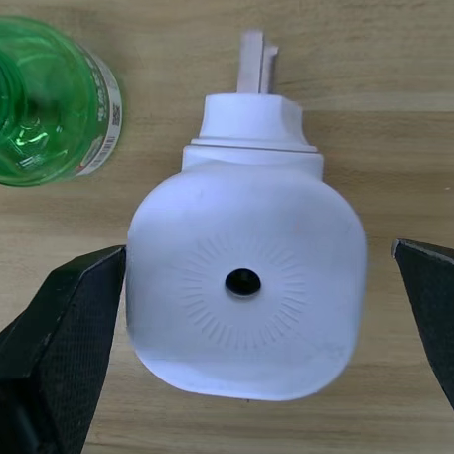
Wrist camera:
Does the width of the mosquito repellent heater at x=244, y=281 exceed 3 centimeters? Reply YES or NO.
YES
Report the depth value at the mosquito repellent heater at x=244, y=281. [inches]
3.5 inches
